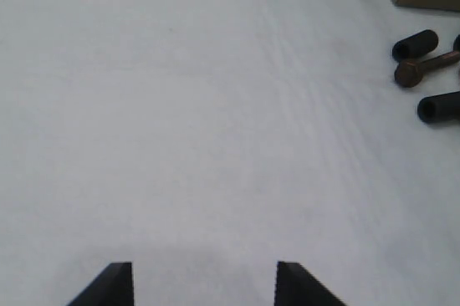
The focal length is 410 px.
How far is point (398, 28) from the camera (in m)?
0.355
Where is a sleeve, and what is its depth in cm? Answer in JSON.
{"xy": [415, 43], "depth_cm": 31.6}
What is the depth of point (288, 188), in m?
0.238
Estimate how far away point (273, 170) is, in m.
0.245
